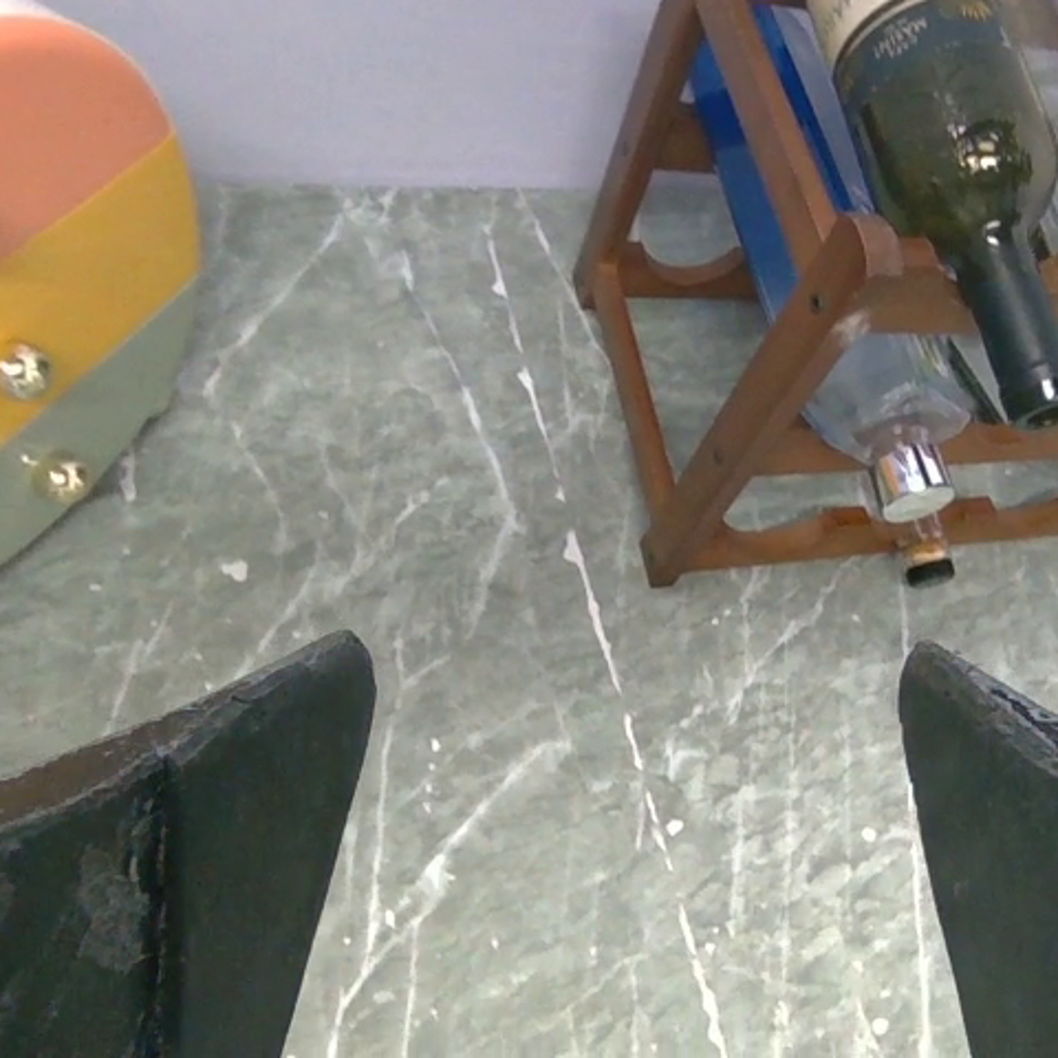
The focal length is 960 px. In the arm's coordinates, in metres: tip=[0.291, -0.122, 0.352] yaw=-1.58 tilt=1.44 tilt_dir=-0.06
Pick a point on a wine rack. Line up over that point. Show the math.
Wine rack: pixel (871, 276)
Going straight down, the gripper lands at: (415, 942)
Gap right in the image ≈ 0.104 m
Gap up in the image ≈ 0.190 m
Image right, in the arm's axes = (cos(yaw), sin(yaw)) = (cos(-1.58), sin(-1.58)) = (-0.009, -1.000)
Image up, in the arm's axes = (-sin(yaw), cos(yaw)) = (1.000, -0.009)
Move = gap right × image right + gap up × image up = 0.104 × (-0.009, -1.000) + 0.190 × (1.000, -0.009) = (0.189, -0.106) m
New position = tip + move = (0.291, -0.122) + (0.189, -0.106) = (0.480, -0.228) m
Length of the move = √(0.189² + (-0.106)²) = 0.217 m
Lined up before moving (within 0.02 m)? 0.217 ≥ 0.02, so no
